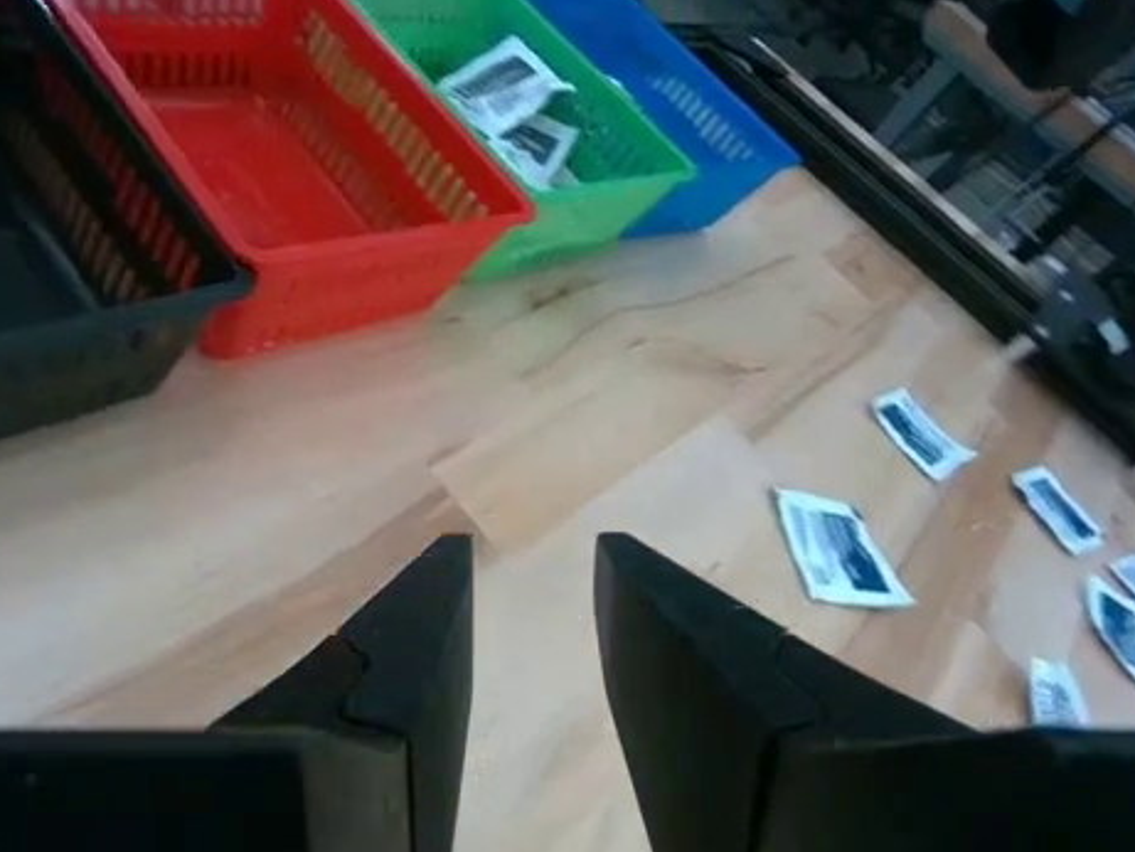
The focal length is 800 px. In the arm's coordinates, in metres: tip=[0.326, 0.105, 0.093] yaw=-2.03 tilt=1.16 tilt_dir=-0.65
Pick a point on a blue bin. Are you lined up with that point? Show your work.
Blue bin: at (693, 107)
Where the gripper would land if it went straight down: (330, 819)
Offset right in the image ≈ 0.146 m
Offset up in the image ≈ 0.378 m
Image right, in the arm's axes = (cos(yaw), sin(yaw)) = (cos(-2.03), sin(-2.03)) = (-0.443, -0.896)
Image up, in the arm's axes = (-sin(yaw), cos(yaw)) = (0.896, -0.443)
Move = offset right * image right + offset up * image up = 0.146 * (-0.443, -0.896) + 0.378 * (0.896, -0.443) = (0.274, -0.298) m
New position = tip + move = (0.326, 0.105) + (0.274, -0.298) = (0.600, -0.193) m
Length of the move = sqrt(0.274^2 + (-0.298)^2) = 0.405 m
Lined up (within 0.02 m)? 0.405 >= 0.02, so no
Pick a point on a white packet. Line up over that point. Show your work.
White packet: at (1047, 501)
Where the gripper would land if it went straight down: (330, 819)
Offset right in the image ≈ 0.367 m
Offset up in the image ≈ 0.205 m
Image right, in the arm's axes = (cos(yaw), sin(yaw)) = (cos(-2.03), sin(-2.03)) = (-0.443, -0.896)
Image up, in the arm's axes = (-sin(yaw), cos(yaw)) = (0.896, -0.443)
Move = offset right * image right + offset up * image up = 0.367 * (-0.443, -0.896) + 0.205 * (0.896, -0.443) = (0.021, -0.420) m
New position = tip + move = (0.326, 0.105) + (0.021, -0.420) = (0.347, -0.315) m
Length of the move = sqrt(0.021^2 + (-0.420)^2) = 0.421 m
Lined up to begin with (within 0.02 m)? 0.421 >= 0.02, so no
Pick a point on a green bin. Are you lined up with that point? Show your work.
Green bin: at (572, 230)
Where the gripper would land if it went straight down: (330, 819)
Offset right in the image ≈ 0.062 m
Offset up in the image ≈ 0.220 m
Image right, in the arm's axes = (cos(yaw), sin(yaw)) = (cos(-2.03), sin(-2.03)) = (-0.443, -0.896)
Image up, in the arm's axes = (-sin(yaw), cos(yaw)) = (0.896, -0.443)
Move = offset right * image right + offset up * image up = 0.062 * (-0.443, -0.896) + 0.220 * (0.896, -0.443) = (0.170, -0.153) m
New position = tip + move = (0.326, 0.105) + (0.170, -0.153) = (0.496, -0.048) m
Length of the move = sqrt(0.170^2 + (-0.153)^2) = 0.229 m
Lined up (within 0.02 m)? 0.229 >= 0.02, so no
